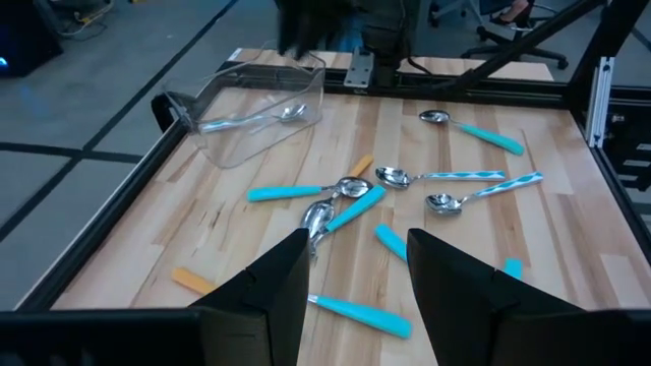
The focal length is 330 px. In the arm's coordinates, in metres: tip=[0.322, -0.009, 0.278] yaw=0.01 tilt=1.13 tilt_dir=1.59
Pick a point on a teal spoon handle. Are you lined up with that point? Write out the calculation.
Teal spoon handle: pixel (380, 319)
Spot straight below the gripper: below the picture
Error right in the picture ~ 0.040 m
Error up in the picture ~ 0.088 m
Picture right, in the arm's axes = (cos(yaw), sin(yaw)) = (cos(0.01), sin(0.01)) = (1.000, 0.010)
Picture up, in the arm's axes = (-sin(yaw), cos(yaw)) = (-0.010, 1.000)
Move = error right * picture right + error up * picture up = 0.040 * (1.000, 0.010) + 0.088 * (-0.010, 1.000) = (0.039, 0.088) m
Target = tip + move = (0.322, -0.009) + (0.039, 0.088) = (0.361, 0.079) m
Length of the move = sqrt(0.039**2 + 0.088**2) = 0.096 m
Lined up (within 0.02 m)? 0.096 >= 0.02, so no
